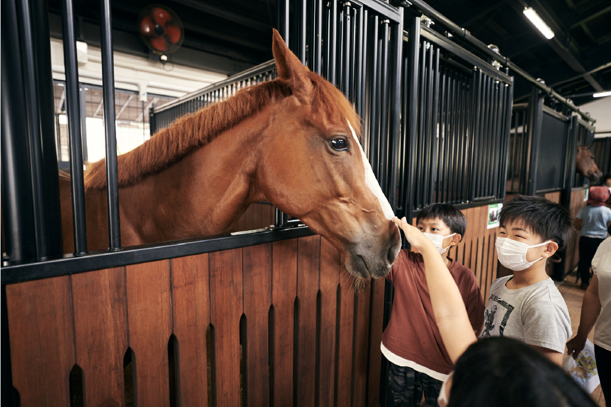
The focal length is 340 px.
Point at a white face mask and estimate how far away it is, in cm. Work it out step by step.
Pixel: (514, 253)
Edge pixels: (496, 250), (542, 258)
Size in pixels = sqrt((542 - 496)^2 + (258 - 250)^2) = 47 px
Physical size: about 13.9 cm
Distance = focal length * physical size / size in pixels = 340 * 13.9 / 47 = 100.6 cm
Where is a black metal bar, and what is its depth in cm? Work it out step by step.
Pixel: (144, 253)
Edge pixels: (0, 275), (310, 231)
Size in pixels = sqrt((310 - 0)^2 + (275 - 231)^2) = 313 px
Physical size: about 72.7 cm
Distance = focal length * physical size / size in pixels = 340 * 72.7 / 313 = 79.0 cm
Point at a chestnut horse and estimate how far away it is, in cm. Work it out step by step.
Pixel: (248, 169)
Edge pixels: (61, 189), (368, 164)
Size in pixels = sqrt((368 - 61)^2 + (189 - 164)^2) = 308 px
Physical size: about 92.6 cm
Distance = focal length * physical size / size in pixels = 340 * 92.6 / 308 = 102.2 cm
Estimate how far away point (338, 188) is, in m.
0.947
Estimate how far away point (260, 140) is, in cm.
101.0
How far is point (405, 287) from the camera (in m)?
1.136
